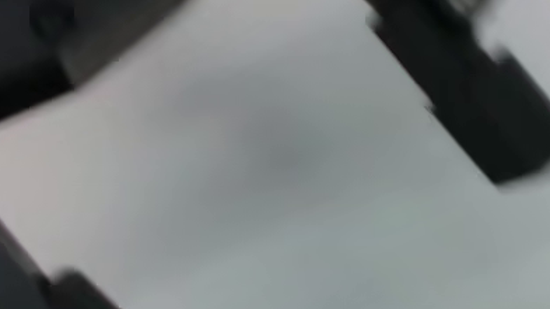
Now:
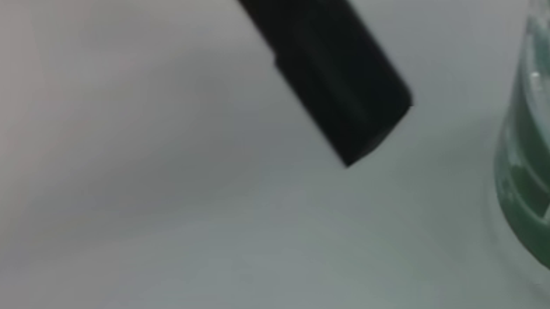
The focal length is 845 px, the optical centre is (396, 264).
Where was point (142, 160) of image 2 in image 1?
[327, 207]
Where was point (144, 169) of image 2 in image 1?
[332, 217]
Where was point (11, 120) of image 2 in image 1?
[184, 188]
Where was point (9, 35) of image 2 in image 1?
[162, 98]
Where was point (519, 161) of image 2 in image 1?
out of view
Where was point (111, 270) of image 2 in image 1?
out of view
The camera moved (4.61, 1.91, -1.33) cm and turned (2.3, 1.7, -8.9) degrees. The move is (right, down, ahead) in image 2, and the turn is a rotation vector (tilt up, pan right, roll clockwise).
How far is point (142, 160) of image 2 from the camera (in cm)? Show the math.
In image 1: (327, 207)
Lens distortion: small
With the camera's turn undone = (327, 207) rotated by (-2.3, -1.7, 8.9) degrees = (309, 229)
Parallax in x = 309 - 142 = 167 px
Pixels from centre = 309 - 396 = -87 px
Depth = (focal length * move right - pixels from centre * move ahead) / parallax = (845 * 4.61 - (-87) * (-1.33)) / 167 = (3895.45 - 115.71) / 167 = 3779.74 / 167 = 22.6 cm
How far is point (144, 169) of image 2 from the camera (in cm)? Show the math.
In image 1: (332, 217)
Lens distortion: small
With the camera's turn undone = (332, 217) rotated by (-2.3, -1.7, 8.9) degrees = (312, 239)
Parallax in x = 312 - 144 = 168 px
Pixels from centre = 312 - 396 = -84 px
Depth = (focal length * move right - pixels from centre * move ahead) / parallax = (845 * 4.61 - (-84) * (-1.33)) / 168 = (3895.45 - 111.72) / 168 = 3783.73 / 168 = 22.5 cm
